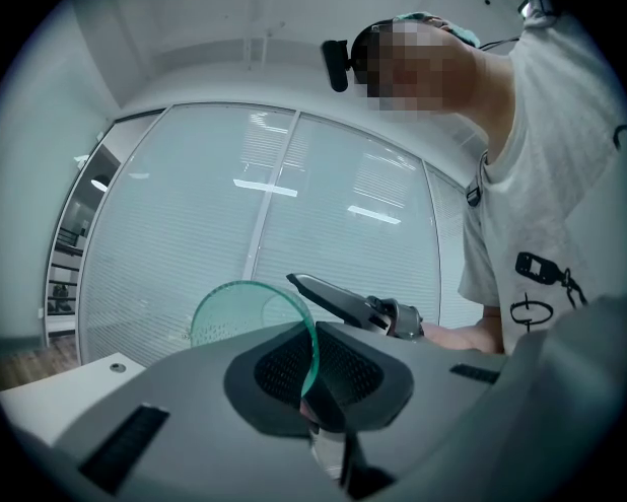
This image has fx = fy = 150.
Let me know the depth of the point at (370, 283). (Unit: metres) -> approximately 0.693 m
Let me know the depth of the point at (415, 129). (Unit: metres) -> approximately 1.191 m
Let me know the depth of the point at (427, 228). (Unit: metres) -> approximately 0.873 m
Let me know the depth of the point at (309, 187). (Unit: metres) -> approximately 0.741 m
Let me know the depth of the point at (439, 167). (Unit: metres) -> approximately 1.109 m
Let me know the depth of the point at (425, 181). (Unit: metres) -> approximately 0.995 m
